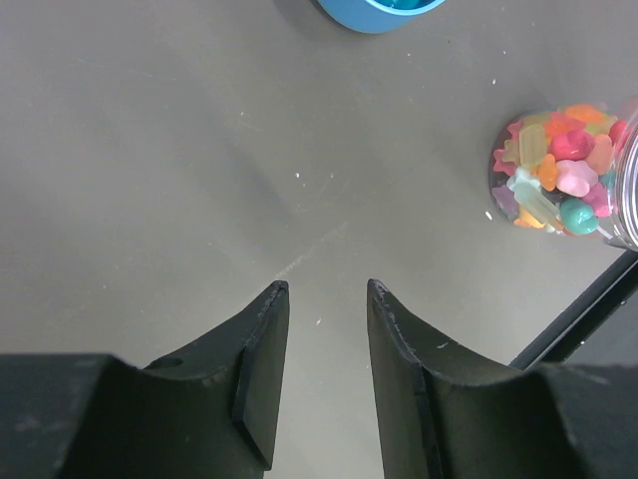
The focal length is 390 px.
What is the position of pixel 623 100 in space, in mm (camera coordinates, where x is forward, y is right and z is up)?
(299, 232, 108)

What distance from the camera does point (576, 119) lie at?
22.6cm

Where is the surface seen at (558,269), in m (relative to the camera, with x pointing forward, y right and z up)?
(0.311, 0.189, -0.024)

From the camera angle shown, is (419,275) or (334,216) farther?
(419,275)

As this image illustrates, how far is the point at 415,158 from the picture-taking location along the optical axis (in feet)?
0.82

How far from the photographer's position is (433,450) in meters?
0.06

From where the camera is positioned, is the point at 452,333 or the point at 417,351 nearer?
the point at 417,351

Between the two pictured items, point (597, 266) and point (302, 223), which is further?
point (597, 266)

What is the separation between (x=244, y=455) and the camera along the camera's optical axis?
0.249 ft

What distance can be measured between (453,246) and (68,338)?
0.24 meters

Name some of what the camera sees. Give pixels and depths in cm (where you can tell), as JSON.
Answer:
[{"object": "blue tray", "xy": [374, 15], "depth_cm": 18.9}, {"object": "jar", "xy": [626, 190]}]

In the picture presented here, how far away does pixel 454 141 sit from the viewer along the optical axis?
0.842 feet

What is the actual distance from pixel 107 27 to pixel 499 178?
0.24m

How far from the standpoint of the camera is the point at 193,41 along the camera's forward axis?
19.6 cm

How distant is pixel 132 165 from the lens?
0.649 ft

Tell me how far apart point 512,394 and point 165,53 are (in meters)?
0.21

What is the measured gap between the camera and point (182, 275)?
0.711 feet

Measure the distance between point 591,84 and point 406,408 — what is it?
1.046 feet
